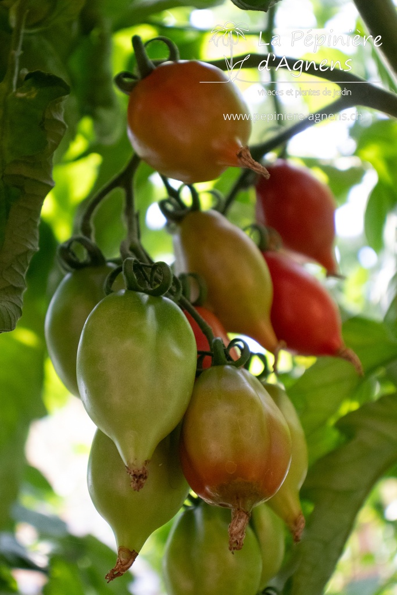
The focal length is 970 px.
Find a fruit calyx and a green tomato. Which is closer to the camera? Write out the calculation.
Fruit calyx: at (144, 63), depth ≈ 30.4 cm
Green tomato: at (135, 372), depth ≈ 24.9 cm
Comparison: 24.9 < 30.4
Closer: green tomato
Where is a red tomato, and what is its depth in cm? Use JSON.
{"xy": [187, 121], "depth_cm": 28.8}
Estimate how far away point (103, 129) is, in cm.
40.1
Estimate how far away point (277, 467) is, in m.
0.26
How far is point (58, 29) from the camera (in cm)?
35.9
